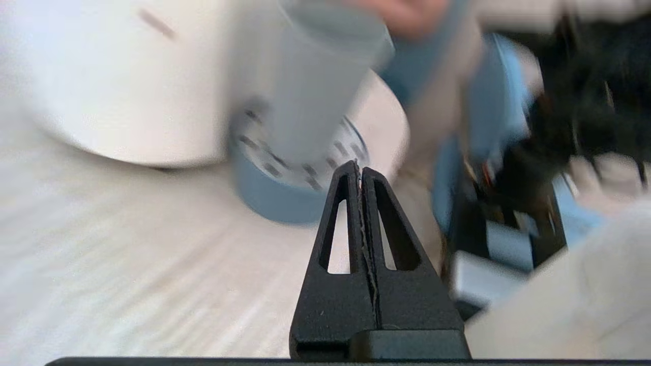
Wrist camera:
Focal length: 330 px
Compute the depth of point (296, 93) in camera coordinates.
0.226 m.

Compared with point (579, 47), is point (290, 219) farther from the camera?
Nope.

Need the farther of point (443, 58) and point (242, 153) from the camera.
Point (443, 58).

Is the separation between point (527, 178) and the camera under 0.7 m?
Yep.

Say the depth of point (34, 52).
0.223 m.

